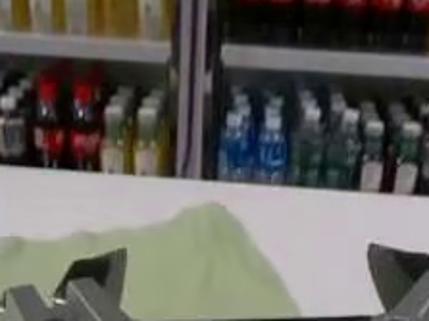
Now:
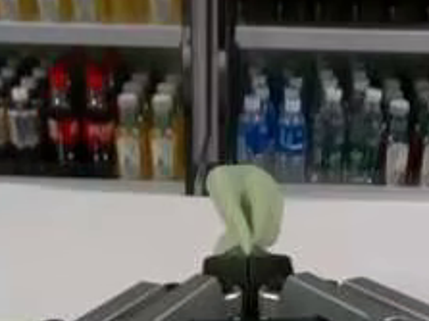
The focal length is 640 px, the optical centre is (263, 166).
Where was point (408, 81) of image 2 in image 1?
[383, 104]
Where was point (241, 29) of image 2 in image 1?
[226, 49]
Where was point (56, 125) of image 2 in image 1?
[42, 134]
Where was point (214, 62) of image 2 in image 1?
[200, 79]
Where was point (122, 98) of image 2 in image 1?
[108, 111]
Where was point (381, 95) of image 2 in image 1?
[358, 116]
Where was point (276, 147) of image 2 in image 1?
[255, 162]
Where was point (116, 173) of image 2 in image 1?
hidden
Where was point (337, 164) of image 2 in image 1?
[314, 181]
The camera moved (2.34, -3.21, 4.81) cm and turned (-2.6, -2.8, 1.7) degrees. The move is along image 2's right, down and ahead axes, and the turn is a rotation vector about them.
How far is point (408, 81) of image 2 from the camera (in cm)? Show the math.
Same point in image 1: (383, 104)
Lens distortion: small
With the camera's turn undone = (383, 104) rotated by (2.6, 2.8, -1.7) degrees = (414, 70)
Disparity in y = 70 - 81 = -11 px
Pixels from centre = 70 - 166 = -96 px
Depth = (focal length * move down - pixels from centre * move ahead) / disparity = (640 * (-3.21) - (-96) * 4.81) / (-11) = (-2054.4 - (-461.76)) / (-11) = -1592.64 / (-11) = 144.8 cm
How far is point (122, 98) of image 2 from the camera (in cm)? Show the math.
Same point in image 1: (108, 111)
Lens distortion: small
With the camera's turn undone = (108, 111) rotated by (2.6, 2.8, -1.7) degrees = (138, 86)
Disparity in x = 138 - 122 = 16 px
Pixels from centre = 138 - 263 = -125 px
Depth = (focal length * move right - pixels from centre * move ahead) / disparity = (640 * 2.34 - (-125) * 4.81) / 16 = (1497.6 - (-601.25)) / 16 = 2098.85 / 16 = 131.2 cm
